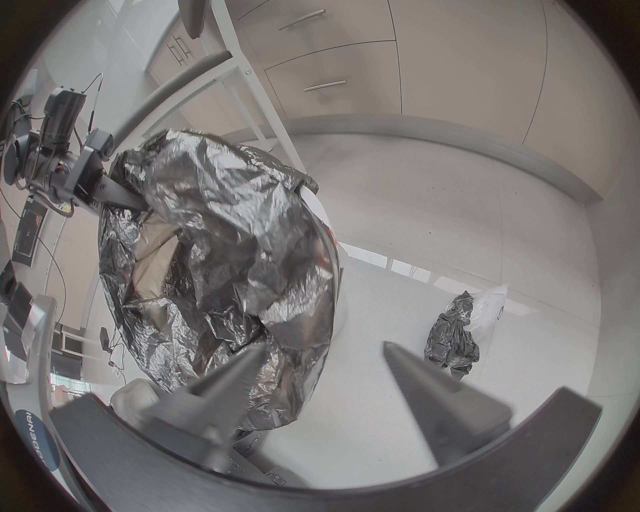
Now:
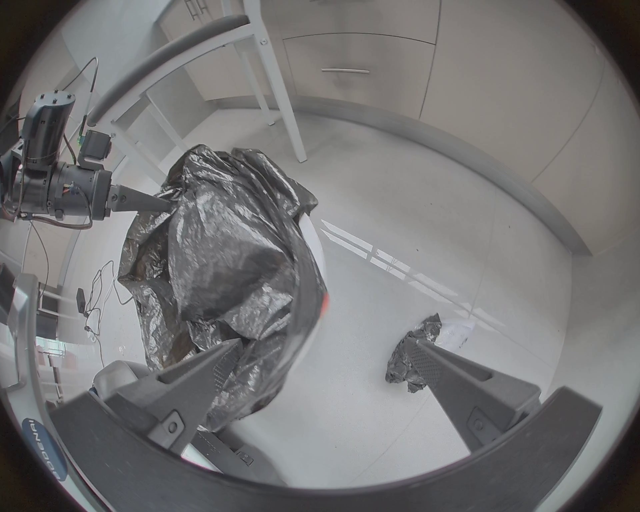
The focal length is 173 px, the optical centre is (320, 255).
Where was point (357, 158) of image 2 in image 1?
[353, 163]
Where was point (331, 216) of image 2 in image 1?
[338, 218]
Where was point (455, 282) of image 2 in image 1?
[476, 256]
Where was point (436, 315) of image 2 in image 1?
[465, 292]
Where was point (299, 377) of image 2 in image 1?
[330, 384]
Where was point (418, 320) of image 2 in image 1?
[448, 302]
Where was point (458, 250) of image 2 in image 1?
[470, 224]
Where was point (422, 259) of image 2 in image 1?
[437, 240]
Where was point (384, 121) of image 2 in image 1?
[372, 125]
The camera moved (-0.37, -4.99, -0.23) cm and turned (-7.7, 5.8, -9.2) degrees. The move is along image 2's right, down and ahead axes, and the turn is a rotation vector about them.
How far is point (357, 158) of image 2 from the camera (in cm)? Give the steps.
Same point in image 1: (353, 163)
Lens distortion: too large to triangulate
Estimated depth ≈ 49.0 cm
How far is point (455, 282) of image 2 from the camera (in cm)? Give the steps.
Same point in image 1: (476, 256)
Lens distortion: too large to triangulate
Estimated depth ≈ 33.4 cm
